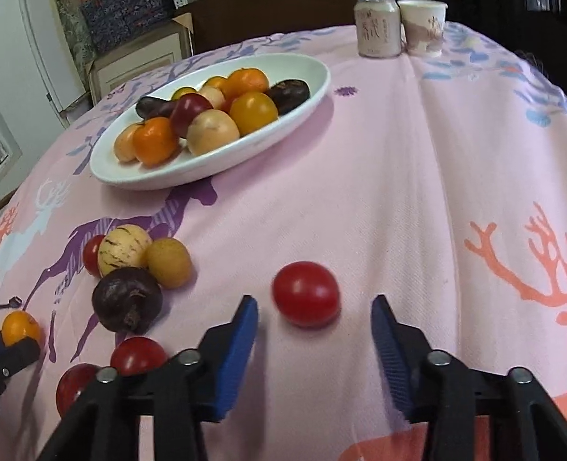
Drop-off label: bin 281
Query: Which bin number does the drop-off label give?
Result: The label gives bin 281.
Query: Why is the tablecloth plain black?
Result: It isn't; it's pale pink with printed designs.
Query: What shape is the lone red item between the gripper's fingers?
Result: It is round, like a small ball.
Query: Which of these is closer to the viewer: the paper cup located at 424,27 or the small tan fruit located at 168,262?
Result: the small tan fruit
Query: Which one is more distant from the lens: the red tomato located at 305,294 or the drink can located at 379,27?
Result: the drink can
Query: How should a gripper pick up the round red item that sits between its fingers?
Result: Close the fingers gently around its sides so it isn't squashed or bruised.
